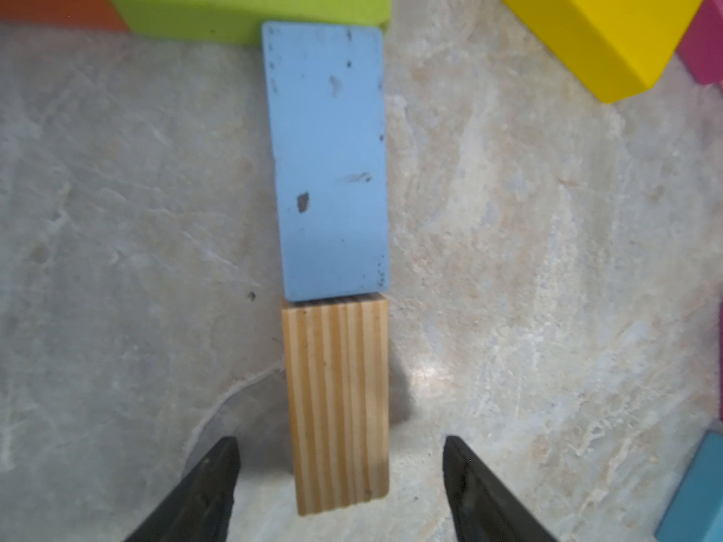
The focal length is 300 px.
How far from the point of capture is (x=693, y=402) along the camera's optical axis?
5.74 inches

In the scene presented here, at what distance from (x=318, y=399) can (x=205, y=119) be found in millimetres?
76

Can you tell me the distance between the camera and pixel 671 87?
0.115 meters

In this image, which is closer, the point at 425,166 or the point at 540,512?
the point at 425,166

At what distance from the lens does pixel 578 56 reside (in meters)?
0.096

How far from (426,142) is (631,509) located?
0.602 feet

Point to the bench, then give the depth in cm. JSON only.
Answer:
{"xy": [55, 234], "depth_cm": 7.1}

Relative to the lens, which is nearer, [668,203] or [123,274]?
[123,274]

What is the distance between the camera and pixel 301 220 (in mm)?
73

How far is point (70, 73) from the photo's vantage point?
0.067 metres

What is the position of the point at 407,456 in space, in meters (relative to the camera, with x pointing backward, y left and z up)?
(-0.110, -0.016, -0.063)

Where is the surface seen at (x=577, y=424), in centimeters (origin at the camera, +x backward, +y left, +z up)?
(-13.0, -8.8, -5.9)

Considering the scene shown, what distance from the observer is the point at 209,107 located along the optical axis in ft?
0.250

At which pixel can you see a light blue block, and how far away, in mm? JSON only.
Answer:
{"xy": [330, 159], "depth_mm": 73}

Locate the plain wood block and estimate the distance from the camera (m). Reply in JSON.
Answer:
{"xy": [337, 403], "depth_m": 0.084}

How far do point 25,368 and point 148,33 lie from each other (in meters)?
0.086

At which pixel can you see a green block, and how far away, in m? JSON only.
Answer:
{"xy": [252, 18], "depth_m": 0.066}

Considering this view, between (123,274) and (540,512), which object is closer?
(123,274)

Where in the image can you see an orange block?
(22,9)

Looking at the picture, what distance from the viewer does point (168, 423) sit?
0.086 m

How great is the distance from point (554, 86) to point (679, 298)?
100 mm

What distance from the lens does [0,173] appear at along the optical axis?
0.218ft
